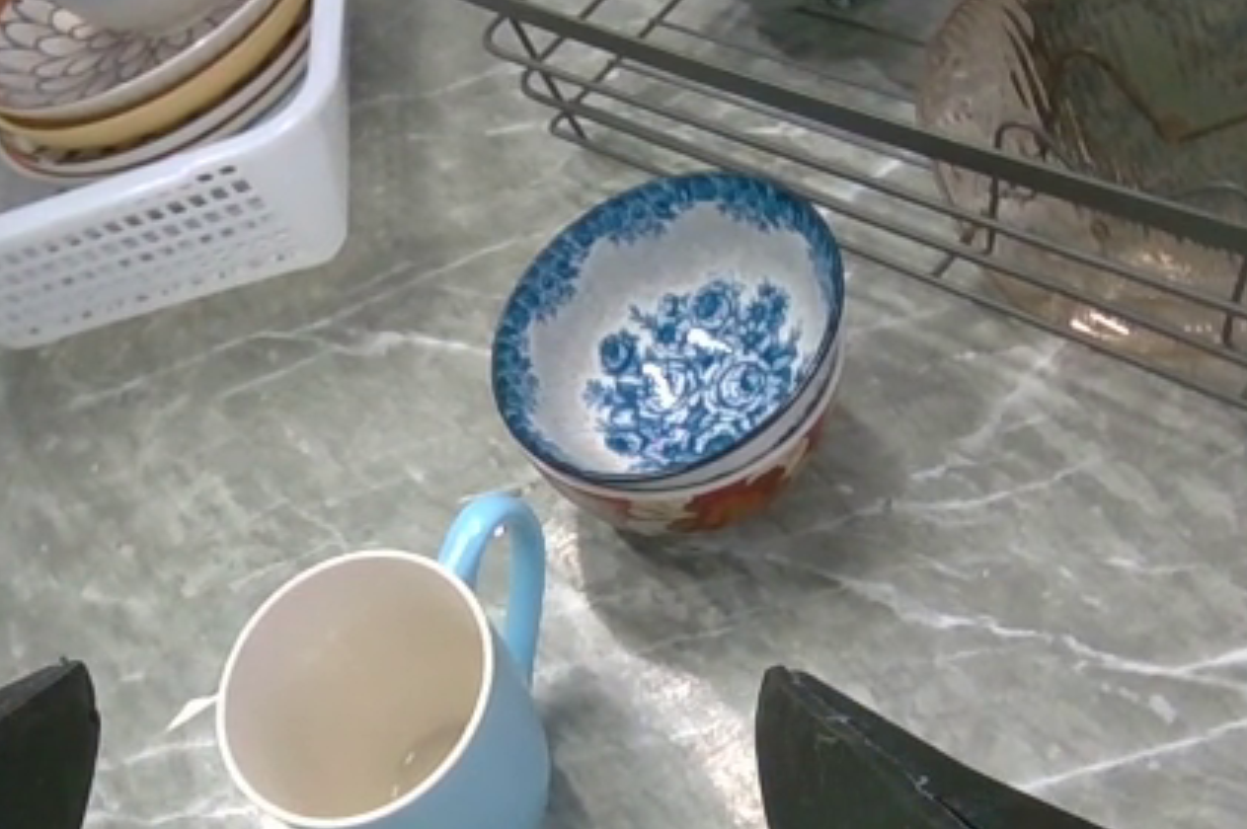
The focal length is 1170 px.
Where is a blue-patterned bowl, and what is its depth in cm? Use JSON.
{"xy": [670, 321], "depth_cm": 42.7}
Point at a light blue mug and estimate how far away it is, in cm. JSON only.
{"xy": [374, 717], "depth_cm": 38.7}
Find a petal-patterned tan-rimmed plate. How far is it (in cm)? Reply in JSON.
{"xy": [39, 66], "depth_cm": 62.4}
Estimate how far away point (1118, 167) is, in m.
0.38
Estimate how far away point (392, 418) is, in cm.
50.1
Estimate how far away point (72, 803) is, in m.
0.14
